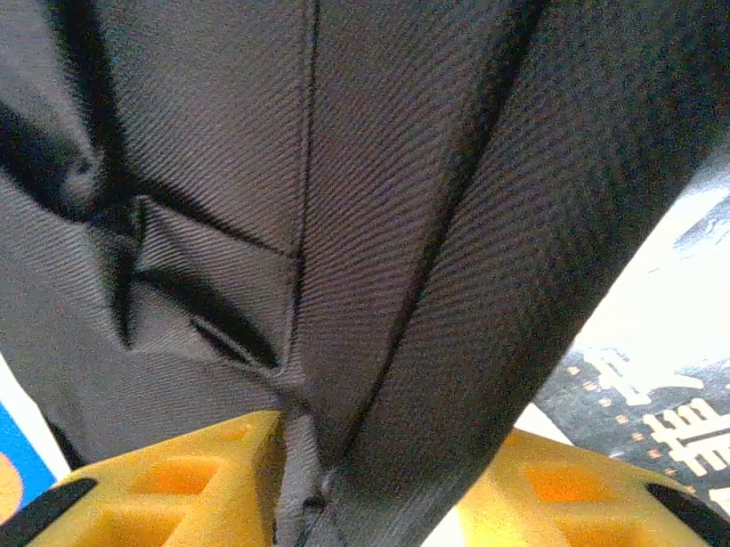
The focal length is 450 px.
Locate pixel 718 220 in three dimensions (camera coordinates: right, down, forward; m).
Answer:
(0.098, -0.014, 0.122)

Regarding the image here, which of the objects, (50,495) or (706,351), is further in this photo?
(706,351)

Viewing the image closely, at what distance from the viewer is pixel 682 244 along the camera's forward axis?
0.426ft

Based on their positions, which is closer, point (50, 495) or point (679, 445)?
point (50, 495)

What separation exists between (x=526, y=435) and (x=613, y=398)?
10.8 centimetres

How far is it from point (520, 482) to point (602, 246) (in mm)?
37

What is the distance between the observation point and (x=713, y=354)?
0.14m

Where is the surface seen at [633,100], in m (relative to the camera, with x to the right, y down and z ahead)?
(0.027, -0.017, 0.044)

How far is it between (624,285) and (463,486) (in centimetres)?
10.6

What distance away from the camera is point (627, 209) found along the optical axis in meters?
0.05

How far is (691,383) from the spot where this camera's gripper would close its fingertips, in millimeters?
118

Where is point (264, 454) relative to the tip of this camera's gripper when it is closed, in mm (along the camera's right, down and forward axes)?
(-19, -2, -16)

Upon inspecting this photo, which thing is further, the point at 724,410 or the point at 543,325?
the point at 724,410

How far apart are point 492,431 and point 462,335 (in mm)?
15

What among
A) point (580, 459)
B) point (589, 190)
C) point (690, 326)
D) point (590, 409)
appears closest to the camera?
point (589, 190)

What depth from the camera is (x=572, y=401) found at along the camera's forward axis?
0.18m

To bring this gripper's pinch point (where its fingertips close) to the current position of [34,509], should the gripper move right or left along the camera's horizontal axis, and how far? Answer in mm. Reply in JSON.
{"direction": "left", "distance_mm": 44}

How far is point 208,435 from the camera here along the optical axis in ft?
0.26

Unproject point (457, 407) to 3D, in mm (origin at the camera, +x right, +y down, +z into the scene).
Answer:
(14, 19, 64)

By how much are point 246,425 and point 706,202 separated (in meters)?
0.13

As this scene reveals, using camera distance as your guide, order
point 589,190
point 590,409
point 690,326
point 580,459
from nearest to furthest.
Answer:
point 589,190 → point 580,459 → point 690,326 → point 590,409

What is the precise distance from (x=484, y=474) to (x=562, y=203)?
45mm

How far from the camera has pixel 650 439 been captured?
0.16 meters

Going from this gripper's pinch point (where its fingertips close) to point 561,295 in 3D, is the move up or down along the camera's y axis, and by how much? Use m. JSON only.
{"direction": "up", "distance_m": 0.031}

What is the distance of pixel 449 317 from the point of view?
62mm

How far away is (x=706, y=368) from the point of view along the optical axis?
0.14 metres

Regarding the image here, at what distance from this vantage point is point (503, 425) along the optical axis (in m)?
0.06
